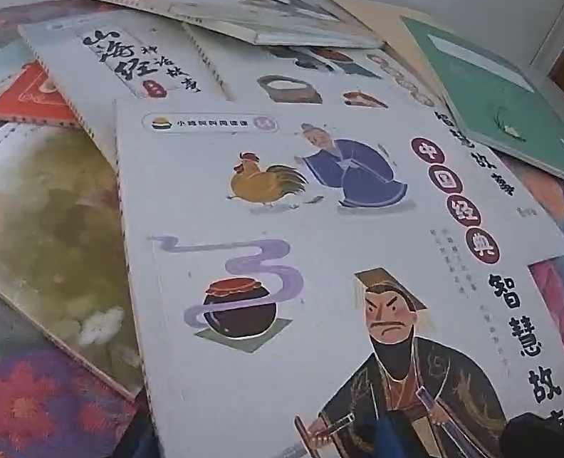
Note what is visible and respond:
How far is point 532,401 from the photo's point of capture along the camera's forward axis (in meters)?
0.137

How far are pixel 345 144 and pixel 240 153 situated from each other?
5.3cm

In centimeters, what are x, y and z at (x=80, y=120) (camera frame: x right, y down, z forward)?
(-8.8, -5.1, 17.7)

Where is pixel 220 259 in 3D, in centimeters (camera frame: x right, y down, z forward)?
(-2.0, 1.0, 14.1)

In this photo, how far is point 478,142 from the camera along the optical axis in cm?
26.4

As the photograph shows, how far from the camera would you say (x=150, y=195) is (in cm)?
15.1

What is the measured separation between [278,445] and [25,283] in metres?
0.097

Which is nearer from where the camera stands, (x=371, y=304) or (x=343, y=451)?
(x=343, y=451)

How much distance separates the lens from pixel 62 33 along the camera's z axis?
0.232 m

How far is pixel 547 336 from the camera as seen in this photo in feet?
0.525

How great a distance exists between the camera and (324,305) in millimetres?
140

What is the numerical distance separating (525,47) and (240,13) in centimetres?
49.7

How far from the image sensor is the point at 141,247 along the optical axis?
0.136 m

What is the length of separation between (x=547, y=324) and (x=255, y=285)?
0.426 ft

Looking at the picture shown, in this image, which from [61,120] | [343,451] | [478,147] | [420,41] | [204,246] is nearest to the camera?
[343,451]

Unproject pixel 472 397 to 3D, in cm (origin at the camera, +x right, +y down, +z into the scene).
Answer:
(6.6, 5.5, 13.2)

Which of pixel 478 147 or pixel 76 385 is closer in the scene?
pixel 76 385

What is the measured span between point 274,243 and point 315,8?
0.934 ft

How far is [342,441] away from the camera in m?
0.113

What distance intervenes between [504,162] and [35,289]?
0.278 m

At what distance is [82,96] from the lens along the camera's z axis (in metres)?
0.188

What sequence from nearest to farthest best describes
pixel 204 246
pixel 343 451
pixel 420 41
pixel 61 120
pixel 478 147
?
pixel 343 451, pixel 204 246, pixel 61 120, pixel 478 147, pixel 420 41

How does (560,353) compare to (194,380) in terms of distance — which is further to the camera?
(560,353)
